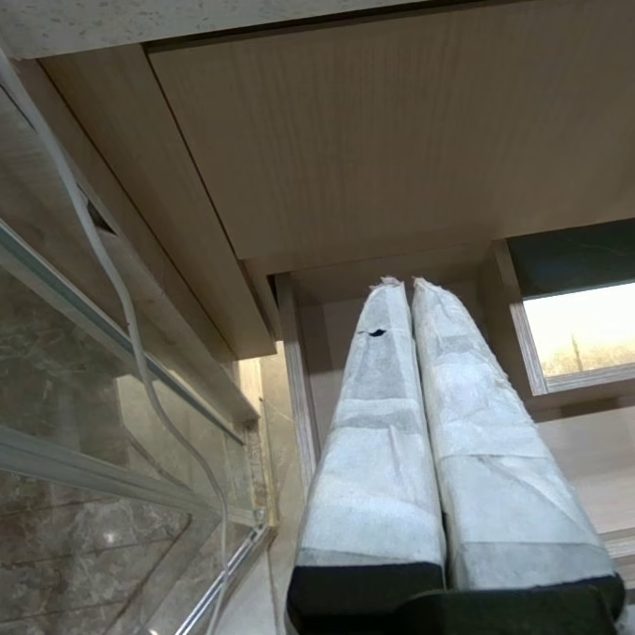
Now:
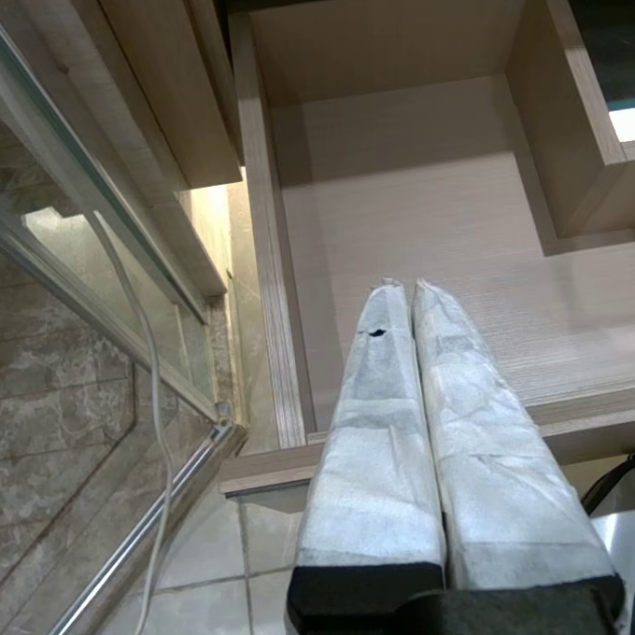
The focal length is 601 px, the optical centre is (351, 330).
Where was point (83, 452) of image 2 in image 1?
[150, 546]
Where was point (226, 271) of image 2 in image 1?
[258, 398]
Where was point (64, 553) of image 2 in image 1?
[140, 628]
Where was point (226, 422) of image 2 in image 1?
[262, 525]
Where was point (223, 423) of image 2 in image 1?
[260, 526]
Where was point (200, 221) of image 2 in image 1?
[243, 377]
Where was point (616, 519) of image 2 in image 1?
hidden
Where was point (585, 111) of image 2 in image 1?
[524, 350]
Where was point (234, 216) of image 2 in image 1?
hidden
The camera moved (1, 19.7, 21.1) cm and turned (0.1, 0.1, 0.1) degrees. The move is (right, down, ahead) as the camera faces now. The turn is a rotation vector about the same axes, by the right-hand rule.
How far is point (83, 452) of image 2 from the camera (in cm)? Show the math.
Same point in image 1: (150, 546)
Lens distortion: small
Corrected for the turn = (150, 546) rotated by (-0.1, -0.1, -0.1) degrees = (149, 548)
Disparity in y = 548 - 452 = 96 px
Pixels from centre = 548 - 330 = 218 px
Depth = (focal length * move down - pixels from centre * move ahead) / disparity = (601 * 19.7 - 218 * 21.1) / 96 = (11839.7 - 4599.8) / 96 = 7239.9 / 96 = 75.4 cm
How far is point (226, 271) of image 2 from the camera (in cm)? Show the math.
Same point in image 1: (258, 398)
Lens distortion: small
Corrected for the turn = (258, 398) rotated by (-0.1, -0.1, -0.1) degrees = (257, 399)
Disparity in y = 399 - 271 = 128 px
Pixels from centre = 399 - 330 = 69 px
Depth = (focal length * move down - pixels from centre * move ahead) / disparity = (601 * 19.7 - 69 * 21.1) / 128 = (11839.7 - 1455.9) / 128 = 10383.8 / 128 = 81.1 cm
